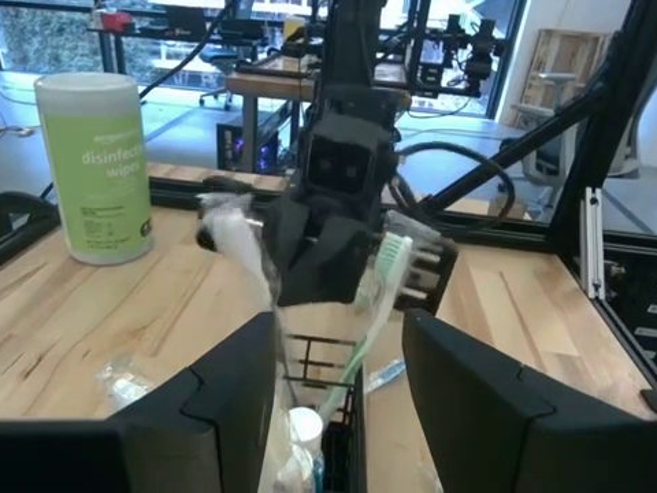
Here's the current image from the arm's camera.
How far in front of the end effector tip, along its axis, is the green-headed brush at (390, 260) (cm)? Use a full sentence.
To be level with the green-headed brush at (390, 260), the gripper must still advance 12.3 cm.
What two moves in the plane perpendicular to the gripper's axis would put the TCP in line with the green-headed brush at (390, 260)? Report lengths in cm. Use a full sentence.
To center the green-headed brush at (390, 260) on the tool axis, the gripper moves 3.5 cm right and 3.0 cm down.
